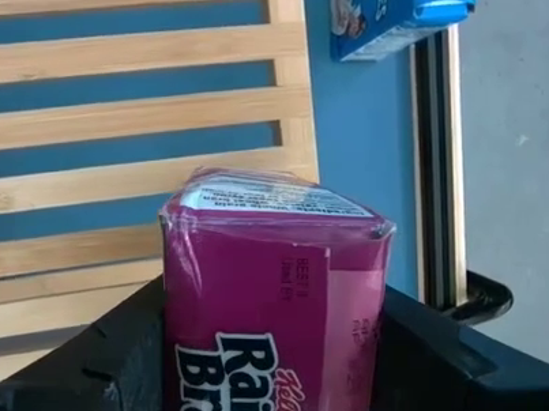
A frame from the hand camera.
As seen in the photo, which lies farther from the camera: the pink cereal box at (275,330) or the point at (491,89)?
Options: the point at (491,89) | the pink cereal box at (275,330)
the point at (491,89)
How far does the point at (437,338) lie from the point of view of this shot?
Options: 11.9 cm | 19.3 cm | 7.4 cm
7.4 cm
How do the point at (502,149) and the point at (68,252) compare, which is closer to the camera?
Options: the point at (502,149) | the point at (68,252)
the point at (68,252)
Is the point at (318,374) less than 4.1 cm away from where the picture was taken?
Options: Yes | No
No
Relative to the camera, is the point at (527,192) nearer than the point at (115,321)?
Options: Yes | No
No
